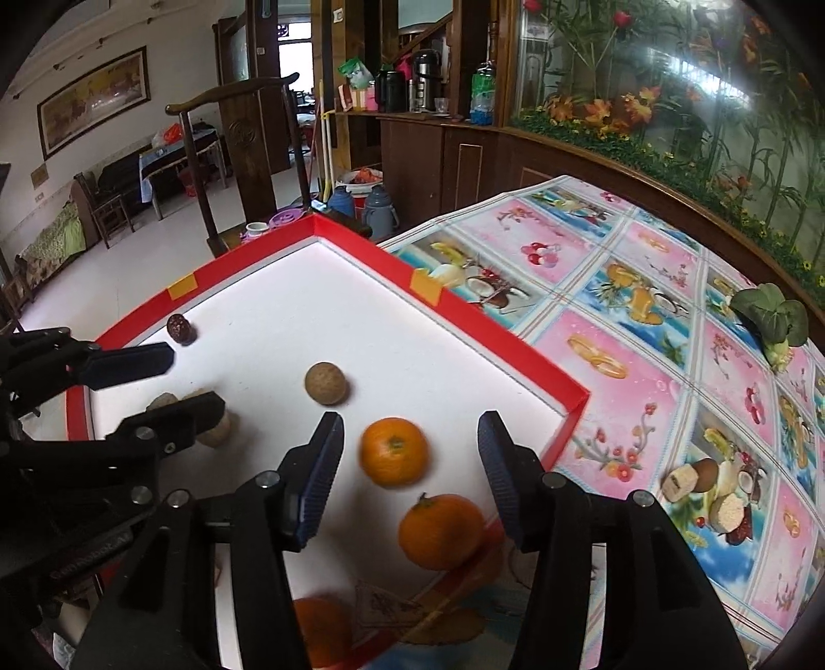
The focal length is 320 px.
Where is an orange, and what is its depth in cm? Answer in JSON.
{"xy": [442, 531], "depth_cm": 10.1}
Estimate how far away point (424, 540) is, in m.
0.101
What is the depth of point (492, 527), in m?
0.116
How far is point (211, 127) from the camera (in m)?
2.867
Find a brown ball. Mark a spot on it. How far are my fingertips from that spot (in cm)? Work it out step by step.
Where the fingertips would meet: at (411, 427), depth ≈ 12.9 cm
Brown ball: at (325, 382), depth ≈ 15.5 cm
Ahead = object depth - fingertip depth = 15.5 - 12.9 = 2.6 cm
Right of the fingertips ≈ -4.3 cm
Down from the fingertips ≈ -1.5 cm
Total distance = √(ahead² + right² + down²) = √(2.6² + (-4.3)² + (-1.5)²) = 5.2 cm
